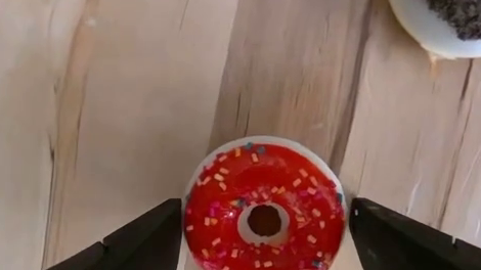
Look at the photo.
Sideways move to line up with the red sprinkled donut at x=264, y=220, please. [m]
left by 0.002 meters
